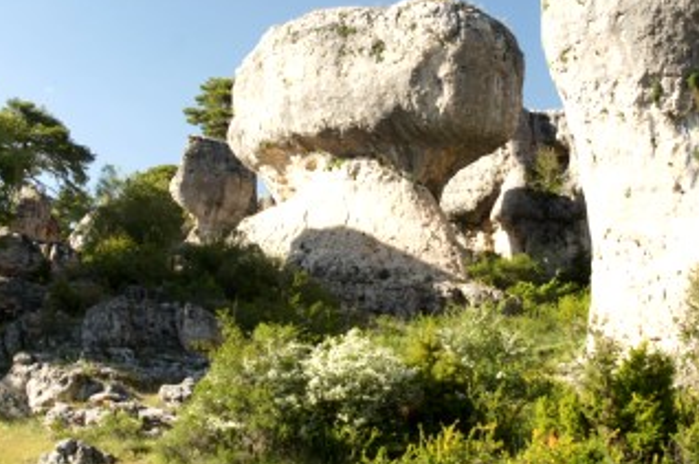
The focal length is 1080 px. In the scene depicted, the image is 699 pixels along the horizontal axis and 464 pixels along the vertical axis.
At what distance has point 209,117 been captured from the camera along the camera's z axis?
64.2 metres

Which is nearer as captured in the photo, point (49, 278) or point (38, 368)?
point (38, 368)

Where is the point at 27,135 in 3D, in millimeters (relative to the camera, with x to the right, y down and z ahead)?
(-15397, -4644, 51970)

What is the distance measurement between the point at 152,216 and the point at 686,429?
26.0 metres

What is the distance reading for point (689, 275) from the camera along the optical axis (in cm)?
2295

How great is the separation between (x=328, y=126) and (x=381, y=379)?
70.6 feet

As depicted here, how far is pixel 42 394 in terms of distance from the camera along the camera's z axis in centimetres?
2387

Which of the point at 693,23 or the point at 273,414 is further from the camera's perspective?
the point at 693,23

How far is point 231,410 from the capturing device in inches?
753

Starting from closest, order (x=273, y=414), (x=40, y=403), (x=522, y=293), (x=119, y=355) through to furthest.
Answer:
1. (x=273, y=414)
2. (x=40, y=403)
3. (x=119, y=355)
4. (x=522, y=293)

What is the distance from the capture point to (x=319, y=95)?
39.3 metres

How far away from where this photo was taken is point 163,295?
32.4 metres

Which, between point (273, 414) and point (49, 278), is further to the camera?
point (49, 278)

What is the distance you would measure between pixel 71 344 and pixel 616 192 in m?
14.6

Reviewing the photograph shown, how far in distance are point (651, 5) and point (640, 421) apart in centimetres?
1180

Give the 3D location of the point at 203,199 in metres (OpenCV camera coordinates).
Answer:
(-6.70, -1.53, 49.71)

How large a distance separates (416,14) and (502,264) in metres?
9.50

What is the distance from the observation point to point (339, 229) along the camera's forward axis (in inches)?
1486

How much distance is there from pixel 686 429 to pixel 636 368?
4.09 feet

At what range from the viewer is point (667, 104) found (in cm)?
2409

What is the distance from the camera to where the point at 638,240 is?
951 inches

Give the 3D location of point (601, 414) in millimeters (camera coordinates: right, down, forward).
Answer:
(3785, 2739, 16190)

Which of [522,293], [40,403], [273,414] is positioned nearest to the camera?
[273,414]
